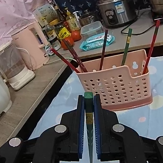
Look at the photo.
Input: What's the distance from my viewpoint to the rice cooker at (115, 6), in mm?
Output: around 811 mm
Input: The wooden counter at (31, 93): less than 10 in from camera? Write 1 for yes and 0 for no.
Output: 0
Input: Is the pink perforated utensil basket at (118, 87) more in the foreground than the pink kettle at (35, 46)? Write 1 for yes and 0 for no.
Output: 1
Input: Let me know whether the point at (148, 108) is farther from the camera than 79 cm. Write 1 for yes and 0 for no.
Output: 0
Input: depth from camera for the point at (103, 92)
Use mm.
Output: around 398 mm
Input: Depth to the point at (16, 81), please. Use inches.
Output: around 28.0 in
